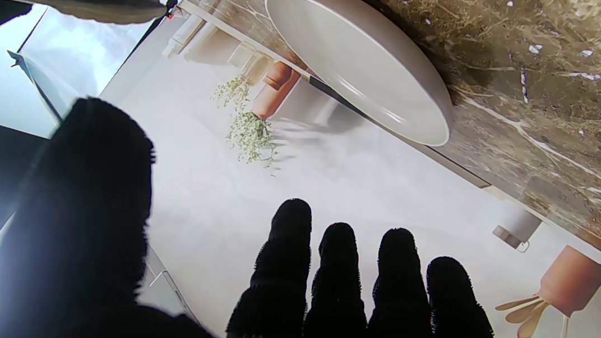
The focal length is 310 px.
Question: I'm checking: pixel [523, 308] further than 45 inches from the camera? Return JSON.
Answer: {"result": false}

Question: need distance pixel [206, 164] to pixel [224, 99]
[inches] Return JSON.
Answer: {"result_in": 8.0}

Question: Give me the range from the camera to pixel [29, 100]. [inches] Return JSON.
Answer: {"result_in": 87.7}

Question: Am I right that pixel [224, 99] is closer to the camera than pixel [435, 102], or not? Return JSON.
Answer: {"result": false}

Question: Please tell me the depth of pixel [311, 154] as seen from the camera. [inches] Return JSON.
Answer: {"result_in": 30.1}

